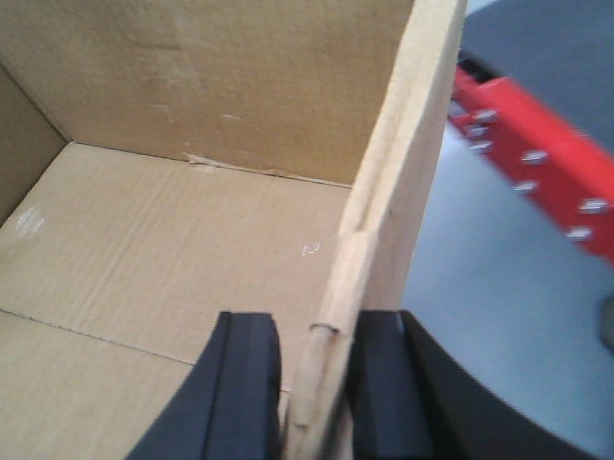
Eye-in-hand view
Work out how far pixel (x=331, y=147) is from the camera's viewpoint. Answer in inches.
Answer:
12.4in
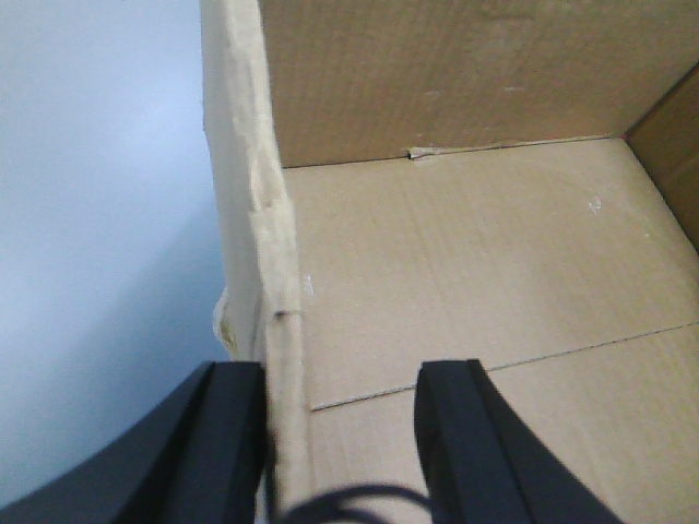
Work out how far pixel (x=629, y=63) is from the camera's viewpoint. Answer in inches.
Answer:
13.1in
